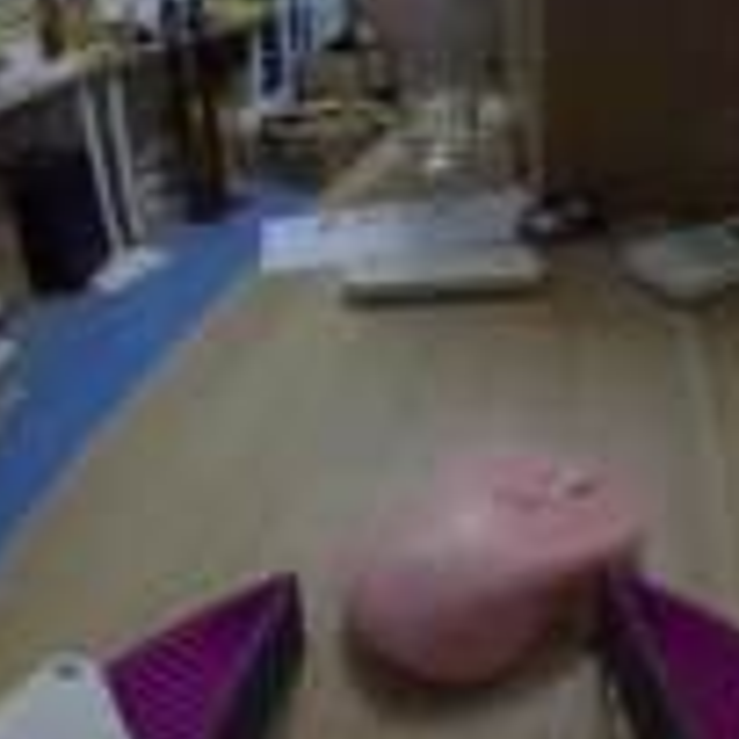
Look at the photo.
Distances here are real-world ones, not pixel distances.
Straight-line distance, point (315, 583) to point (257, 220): 92 in.
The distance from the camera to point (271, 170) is 109 in.
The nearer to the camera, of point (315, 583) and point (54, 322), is point (315, 583).
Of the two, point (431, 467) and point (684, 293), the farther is point (684, 293).
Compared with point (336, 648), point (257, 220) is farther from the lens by 87 in.
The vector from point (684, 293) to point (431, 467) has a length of 8 in.
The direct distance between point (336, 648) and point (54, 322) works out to 79 in.
